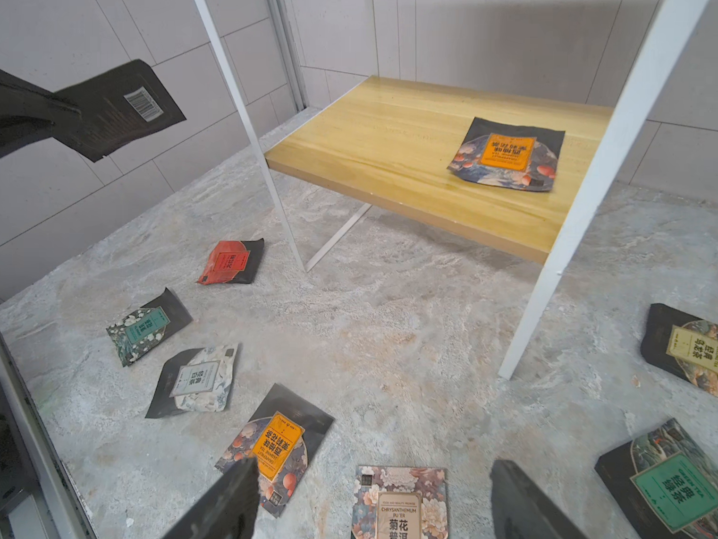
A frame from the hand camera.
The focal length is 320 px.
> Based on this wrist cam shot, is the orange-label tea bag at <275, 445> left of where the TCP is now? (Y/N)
Y.
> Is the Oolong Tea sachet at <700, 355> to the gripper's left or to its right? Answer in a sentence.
Relative to the end effector, the Oolong Tea sachet at <700, 355> falls on the right.
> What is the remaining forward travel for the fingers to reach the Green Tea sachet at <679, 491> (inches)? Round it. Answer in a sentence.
The approach depth from the fingertips to the Green Tea sachet at <679, 491> is about 4in.
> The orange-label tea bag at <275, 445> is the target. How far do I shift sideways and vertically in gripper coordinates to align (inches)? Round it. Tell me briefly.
It's 4in left and 7in down in the gripper's frame.
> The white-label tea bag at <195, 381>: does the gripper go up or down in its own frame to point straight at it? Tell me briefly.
It's down in the gripper's frame.
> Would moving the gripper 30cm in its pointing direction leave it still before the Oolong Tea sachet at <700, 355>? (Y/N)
N.
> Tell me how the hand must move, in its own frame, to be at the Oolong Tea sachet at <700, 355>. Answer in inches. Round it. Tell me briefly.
You'd move 12in right, 4in down and 7in forward.
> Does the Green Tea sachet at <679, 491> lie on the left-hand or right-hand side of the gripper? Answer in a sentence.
Aligning the TCP with the Green Tea sachet at <679, 491> requires a shift to the right.
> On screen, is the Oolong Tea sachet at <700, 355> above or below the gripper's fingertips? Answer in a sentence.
The Oolong Tea sachet at <700, 355> appears above the gripper's fingertips in the photo.
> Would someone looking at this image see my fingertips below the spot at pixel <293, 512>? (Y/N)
N.
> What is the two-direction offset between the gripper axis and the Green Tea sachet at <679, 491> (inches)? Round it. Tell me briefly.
It's 9in right and 6in down in the gripper's frame.
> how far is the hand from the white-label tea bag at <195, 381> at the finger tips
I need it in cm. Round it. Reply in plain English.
Straight-line range from the fingertips to the white-label tea bag at <195, 381>: 34cm.
